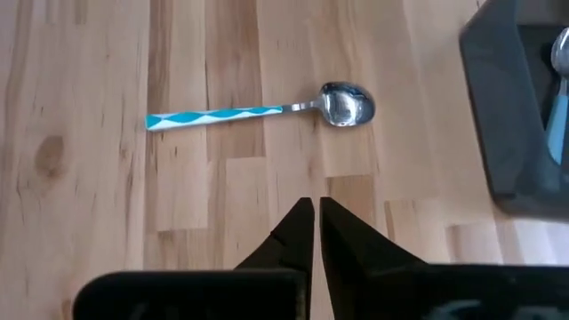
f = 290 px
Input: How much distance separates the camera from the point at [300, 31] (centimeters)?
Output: It's 24.9 cm away.
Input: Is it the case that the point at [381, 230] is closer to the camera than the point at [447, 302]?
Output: no
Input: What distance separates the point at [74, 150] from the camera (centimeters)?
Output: Depth: 20.7 cm.
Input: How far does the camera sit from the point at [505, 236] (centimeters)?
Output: Somewhere near 23.0 cm.
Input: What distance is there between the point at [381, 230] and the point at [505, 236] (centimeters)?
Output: Close to 10.4 cm.
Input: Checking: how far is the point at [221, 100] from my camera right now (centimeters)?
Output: 22.8 cm from the camera.
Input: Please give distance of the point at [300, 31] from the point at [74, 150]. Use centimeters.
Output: roughly 20.0 cm
